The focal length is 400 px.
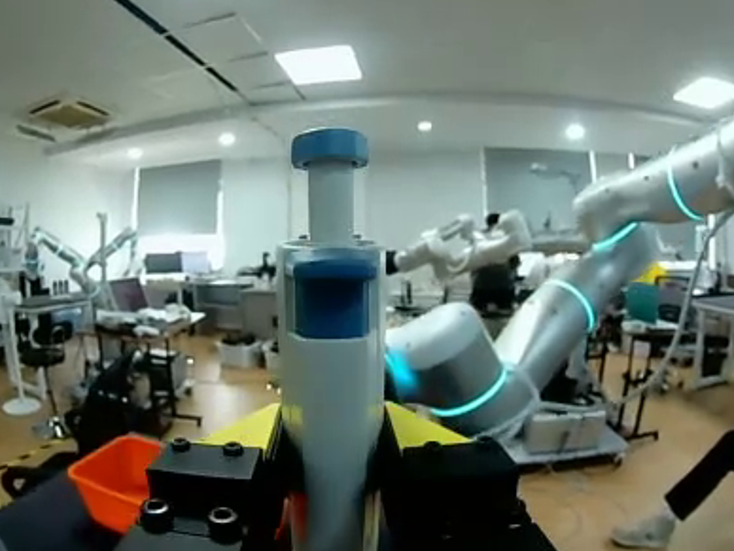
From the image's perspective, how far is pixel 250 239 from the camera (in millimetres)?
5396

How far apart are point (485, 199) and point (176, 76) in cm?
397.3

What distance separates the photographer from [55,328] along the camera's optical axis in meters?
1.800

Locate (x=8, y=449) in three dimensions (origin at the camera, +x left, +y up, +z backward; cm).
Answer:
(204.8, -107.4, -147.0)

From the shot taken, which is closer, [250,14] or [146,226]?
[250,14]

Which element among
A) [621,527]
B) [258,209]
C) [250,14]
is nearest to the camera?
[621,527]

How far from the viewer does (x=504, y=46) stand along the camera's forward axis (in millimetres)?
2531

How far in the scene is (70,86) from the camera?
8.148ft

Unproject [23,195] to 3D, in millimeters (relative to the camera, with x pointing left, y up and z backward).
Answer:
(4292, 961, -3610)

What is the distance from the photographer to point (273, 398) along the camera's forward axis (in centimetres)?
296.3

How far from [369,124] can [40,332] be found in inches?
146.72

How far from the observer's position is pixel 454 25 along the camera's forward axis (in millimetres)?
2298

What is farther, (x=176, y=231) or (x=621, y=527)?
(x=176, y=231)

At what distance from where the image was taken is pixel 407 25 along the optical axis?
232.4 cm

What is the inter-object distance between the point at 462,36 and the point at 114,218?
5.591 m

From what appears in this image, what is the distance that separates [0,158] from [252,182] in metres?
3.536

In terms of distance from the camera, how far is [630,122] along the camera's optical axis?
11.585ft

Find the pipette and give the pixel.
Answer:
[333, 389]
